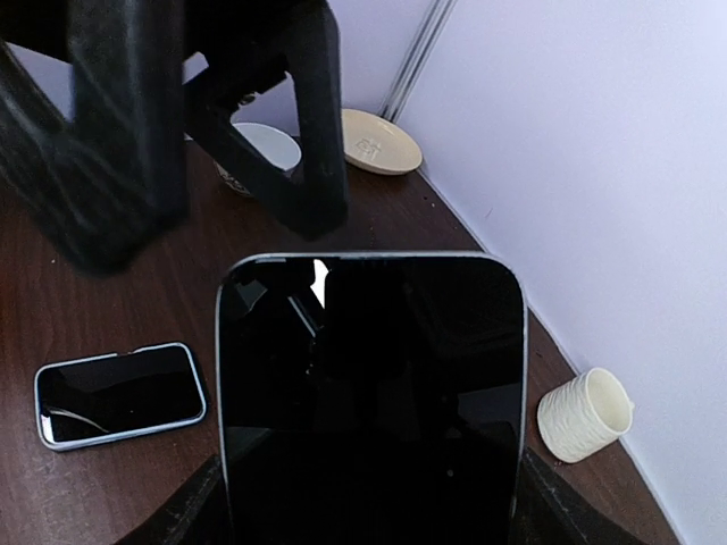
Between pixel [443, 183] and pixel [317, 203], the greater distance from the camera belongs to pixel [443, 183].
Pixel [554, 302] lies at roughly 56 centimeters from the camera.
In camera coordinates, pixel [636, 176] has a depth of 43 centimeters.
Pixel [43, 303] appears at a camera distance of 28 centimeters.
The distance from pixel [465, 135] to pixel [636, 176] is 31 centimeters.
